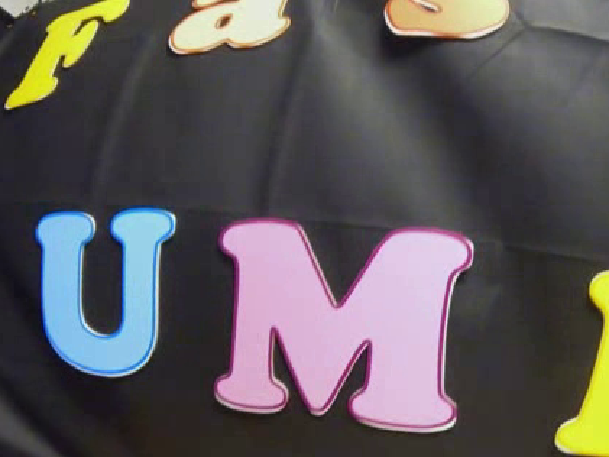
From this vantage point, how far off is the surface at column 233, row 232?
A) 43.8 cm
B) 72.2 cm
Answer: B
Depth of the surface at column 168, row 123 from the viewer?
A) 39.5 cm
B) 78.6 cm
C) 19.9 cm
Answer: B
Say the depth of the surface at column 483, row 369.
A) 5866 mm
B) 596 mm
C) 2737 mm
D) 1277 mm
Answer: B
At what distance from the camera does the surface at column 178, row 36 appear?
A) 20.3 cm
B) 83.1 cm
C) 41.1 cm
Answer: B
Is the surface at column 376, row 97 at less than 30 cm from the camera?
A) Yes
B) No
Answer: B
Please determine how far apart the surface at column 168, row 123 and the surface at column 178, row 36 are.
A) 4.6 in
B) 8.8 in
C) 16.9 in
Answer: B
